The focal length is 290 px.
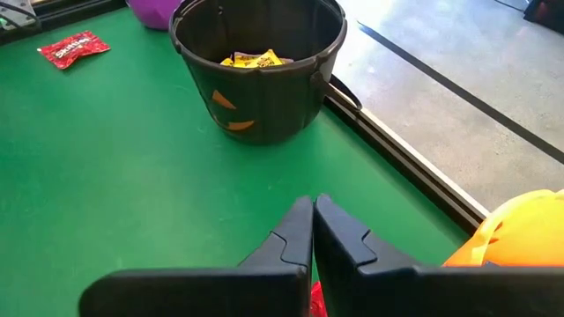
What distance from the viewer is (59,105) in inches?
15.95

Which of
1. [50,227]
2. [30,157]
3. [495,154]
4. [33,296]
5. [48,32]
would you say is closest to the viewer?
[33,296]

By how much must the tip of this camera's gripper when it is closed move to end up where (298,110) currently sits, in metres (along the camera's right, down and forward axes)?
(0.003, -0.070, 0.199)

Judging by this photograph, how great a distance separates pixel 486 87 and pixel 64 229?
2.049 meters

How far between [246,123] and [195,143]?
96mm

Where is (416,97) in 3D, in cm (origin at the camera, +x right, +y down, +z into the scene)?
(74.6, -35.1, 163.4)

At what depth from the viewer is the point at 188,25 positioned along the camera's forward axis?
31.4 cm

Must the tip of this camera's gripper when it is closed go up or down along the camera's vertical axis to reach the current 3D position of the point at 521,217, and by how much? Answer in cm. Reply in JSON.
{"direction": "down", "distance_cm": 2.3}

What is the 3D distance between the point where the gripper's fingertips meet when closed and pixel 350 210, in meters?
0.221

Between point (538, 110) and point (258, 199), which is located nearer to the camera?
point (258, 199)

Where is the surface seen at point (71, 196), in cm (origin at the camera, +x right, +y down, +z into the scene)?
(-24.6, 4.4, 32.5)

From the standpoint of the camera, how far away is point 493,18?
6.869ft

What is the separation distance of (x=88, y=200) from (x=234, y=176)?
167 mm

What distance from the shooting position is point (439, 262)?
0.286m

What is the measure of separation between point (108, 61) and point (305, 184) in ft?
1.261

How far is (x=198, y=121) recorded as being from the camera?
1.281 ft

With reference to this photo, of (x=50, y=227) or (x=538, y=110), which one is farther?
(x=538, y=110)

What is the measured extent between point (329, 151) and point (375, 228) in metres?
0.109

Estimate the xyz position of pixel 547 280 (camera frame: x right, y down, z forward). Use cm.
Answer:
(3.2, 1.5, 3.5)

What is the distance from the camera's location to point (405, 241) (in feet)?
0.978

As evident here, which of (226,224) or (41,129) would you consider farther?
(41,129)

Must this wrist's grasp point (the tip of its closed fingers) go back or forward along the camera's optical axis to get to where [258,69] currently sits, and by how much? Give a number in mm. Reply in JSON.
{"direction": "forward", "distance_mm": 133}

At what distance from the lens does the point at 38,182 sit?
1.098 ft

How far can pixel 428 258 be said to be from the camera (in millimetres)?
289

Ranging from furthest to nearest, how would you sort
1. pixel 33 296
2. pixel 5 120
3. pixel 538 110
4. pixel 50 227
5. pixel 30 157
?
pixel 538 110, pixel 5 120, pixel 30 157, pixel 50 227, pixel 33 296

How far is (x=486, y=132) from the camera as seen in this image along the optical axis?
1489mm

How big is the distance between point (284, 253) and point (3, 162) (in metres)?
0.452
